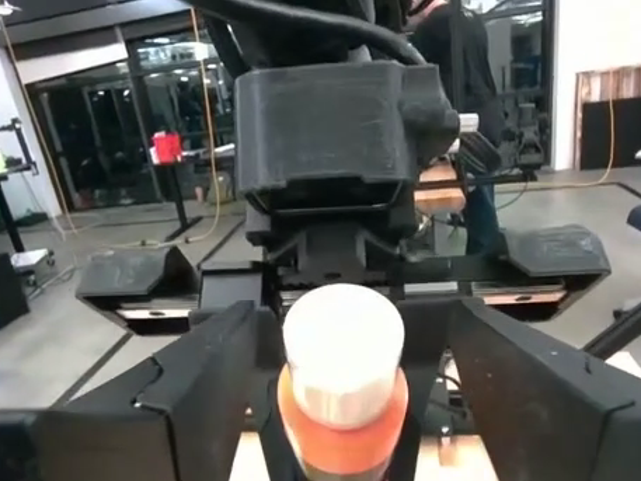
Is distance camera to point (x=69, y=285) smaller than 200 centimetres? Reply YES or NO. NO
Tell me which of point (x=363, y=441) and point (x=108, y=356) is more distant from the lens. Point (x=108, y=356)
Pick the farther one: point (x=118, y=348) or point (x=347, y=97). Point (x=118, y=348)
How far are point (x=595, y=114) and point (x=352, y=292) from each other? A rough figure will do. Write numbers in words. Five hundred thirty-nine centimetres
